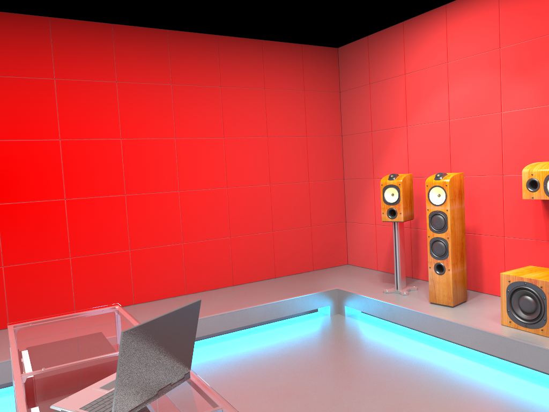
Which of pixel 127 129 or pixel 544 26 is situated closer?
pixel 544 26

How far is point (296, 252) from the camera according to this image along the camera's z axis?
205 inches

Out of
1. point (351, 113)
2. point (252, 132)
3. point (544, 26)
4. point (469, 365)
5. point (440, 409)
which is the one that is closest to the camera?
point (440, 409)

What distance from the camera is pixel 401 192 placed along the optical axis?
407 cm

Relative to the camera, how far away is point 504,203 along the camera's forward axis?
382 centimetres

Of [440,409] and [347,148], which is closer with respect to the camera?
[440,409]

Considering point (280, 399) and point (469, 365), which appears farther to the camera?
point (469, 365)

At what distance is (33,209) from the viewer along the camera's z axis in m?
3.88

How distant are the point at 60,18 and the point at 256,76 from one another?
186 cm

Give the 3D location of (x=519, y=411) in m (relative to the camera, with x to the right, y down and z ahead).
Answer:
(1.34, 1.12, 2.60)

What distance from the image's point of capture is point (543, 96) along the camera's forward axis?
348 cm

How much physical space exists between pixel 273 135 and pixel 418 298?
7.21 ft

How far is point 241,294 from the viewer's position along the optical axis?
14.7 ft

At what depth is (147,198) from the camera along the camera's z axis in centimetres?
436

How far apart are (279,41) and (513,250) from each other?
307 cm

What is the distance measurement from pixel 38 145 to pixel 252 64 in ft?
7.15

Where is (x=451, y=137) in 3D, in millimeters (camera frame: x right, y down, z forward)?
(1565, -609, 4200)

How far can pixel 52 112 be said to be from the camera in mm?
3930

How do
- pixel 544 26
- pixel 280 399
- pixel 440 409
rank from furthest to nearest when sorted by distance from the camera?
pixel 544 26
pixel 280 399
pixel 440 409

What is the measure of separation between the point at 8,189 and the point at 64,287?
3.02 ft

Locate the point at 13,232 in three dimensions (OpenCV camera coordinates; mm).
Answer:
(-2092, 213, 3814)

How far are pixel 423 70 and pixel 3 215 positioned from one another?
383cm

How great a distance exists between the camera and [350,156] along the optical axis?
17.7ft
